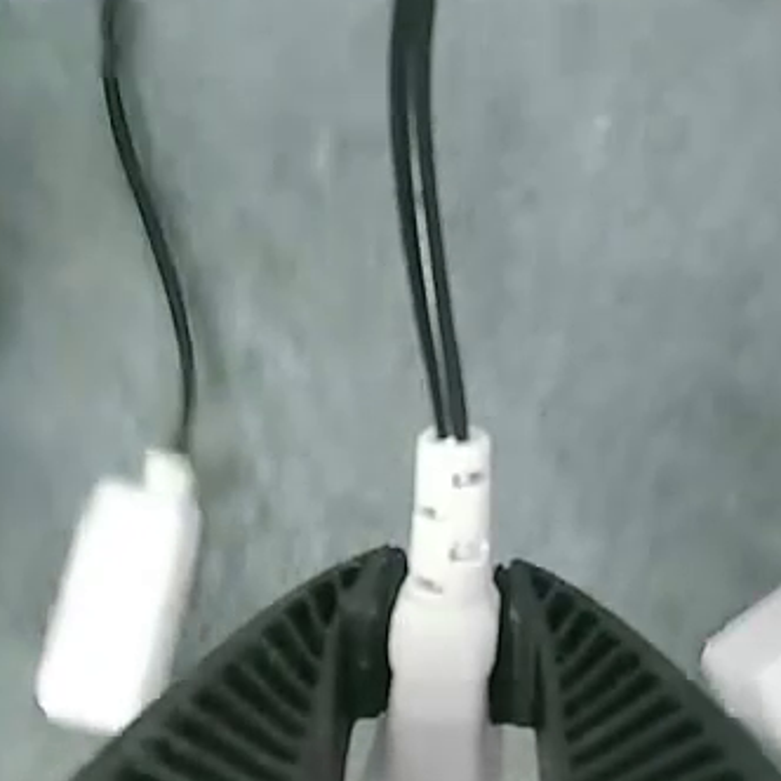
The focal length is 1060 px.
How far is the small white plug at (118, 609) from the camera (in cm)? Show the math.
Physical span ≈ 6.1 cm
Endpoints: (88, 729), (159, 451)
Span in the image = √((159 − 88)² + (729 − 451)²) = 287 px
Distance = focal length × physical span ÷ span in the image = 1060 × 6.1 ÷ 287 = 22.5 cm
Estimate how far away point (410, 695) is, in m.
0.112
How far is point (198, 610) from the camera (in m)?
0.255
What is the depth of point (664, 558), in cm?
28.4
